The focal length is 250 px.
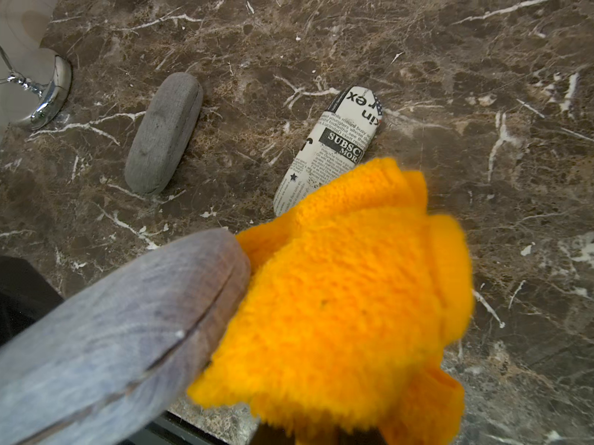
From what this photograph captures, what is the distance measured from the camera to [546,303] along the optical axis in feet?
0.660

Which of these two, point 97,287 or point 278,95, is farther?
point 278,95

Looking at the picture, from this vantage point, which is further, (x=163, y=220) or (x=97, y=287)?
(x=163, y=220)

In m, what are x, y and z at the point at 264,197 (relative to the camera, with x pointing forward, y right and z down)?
(0.312, -0.038, -0.029)

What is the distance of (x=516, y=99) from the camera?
236 mm

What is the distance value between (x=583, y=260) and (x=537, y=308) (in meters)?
0.056

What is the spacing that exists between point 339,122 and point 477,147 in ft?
0.471

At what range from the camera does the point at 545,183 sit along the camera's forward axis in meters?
0.215

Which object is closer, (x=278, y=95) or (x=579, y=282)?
(x=579, y=282)

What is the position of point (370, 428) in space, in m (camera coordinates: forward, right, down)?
(0.055, 0.017, 0.043)

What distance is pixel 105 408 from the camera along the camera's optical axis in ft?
0.211

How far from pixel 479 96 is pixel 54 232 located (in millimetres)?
618

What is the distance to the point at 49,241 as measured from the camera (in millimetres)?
429

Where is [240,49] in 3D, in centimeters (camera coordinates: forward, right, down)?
(36.9, -8.0, -23.5)

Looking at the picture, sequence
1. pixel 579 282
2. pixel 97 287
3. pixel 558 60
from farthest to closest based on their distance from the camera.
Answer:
pixel 558 60, pixel 579 282, pixel 97 287

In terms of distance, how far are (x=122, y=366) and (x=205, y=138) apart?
34.2 cm

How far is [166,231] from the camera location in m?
0.354

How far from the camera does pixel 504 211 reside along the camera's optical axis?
22.3 cm

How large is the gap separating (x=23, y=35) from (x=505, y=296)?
918 mm

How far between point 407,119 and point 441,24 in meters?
0.117

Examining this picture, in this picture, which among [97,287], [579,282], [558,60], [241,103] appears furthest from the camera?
[241,103]

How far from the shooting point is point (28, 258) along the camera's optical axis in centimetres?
43.8

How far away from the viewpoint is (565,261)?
0.201 m
